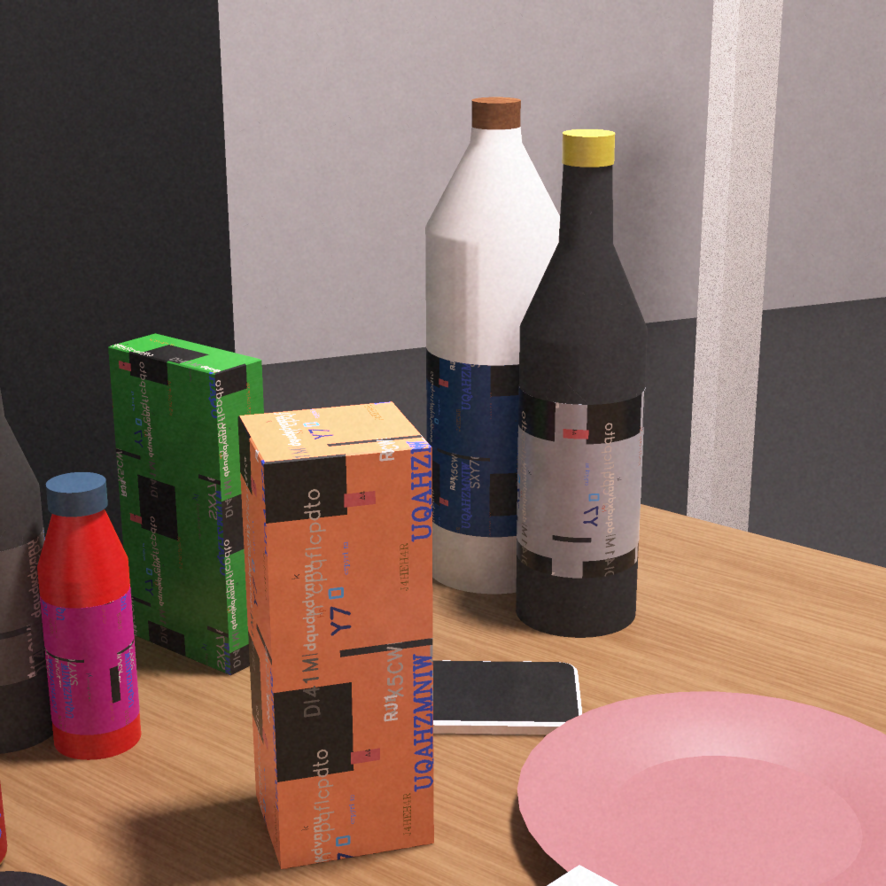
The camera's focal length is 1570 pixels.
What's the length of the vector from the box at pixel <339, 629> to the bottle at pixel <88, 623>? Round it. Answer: ~17 cm.
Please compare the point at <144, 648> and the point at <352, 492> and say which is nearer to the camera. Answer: The point at <352, 492>.
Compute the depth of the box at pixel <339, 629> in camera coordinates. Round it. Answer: ~70 cm.
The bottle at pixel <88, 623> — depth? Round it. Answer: ~80 cm.
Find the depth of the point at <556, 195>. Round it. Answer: ~405 cm.
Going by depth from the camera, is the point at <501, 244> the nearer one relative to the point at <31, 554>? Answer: Nope.
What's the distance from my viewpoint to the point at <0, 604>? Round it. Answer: ~81 cm.
